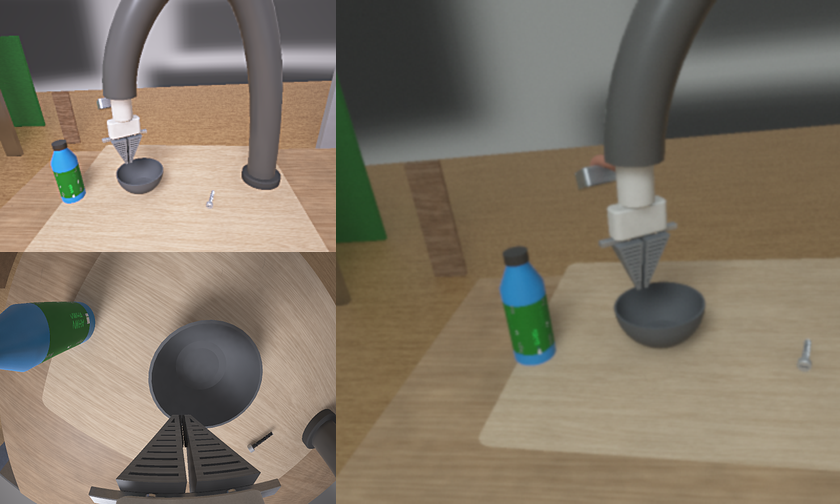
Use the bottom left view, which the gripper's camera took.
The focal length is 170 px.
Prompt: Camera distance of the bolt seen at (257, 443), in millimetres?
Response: About 241 mm.

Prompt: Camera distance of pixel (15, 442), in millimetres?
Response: About 290 mm.

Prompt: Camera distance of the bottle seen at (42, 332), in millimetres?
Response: About 95 mm.

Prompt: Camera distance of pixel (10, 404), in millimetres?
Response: About 241 mm.

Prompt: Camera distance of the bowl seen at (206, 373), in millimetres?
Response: About 202 mm.

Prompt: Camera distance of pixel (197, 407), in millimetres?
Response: About 199 mm.

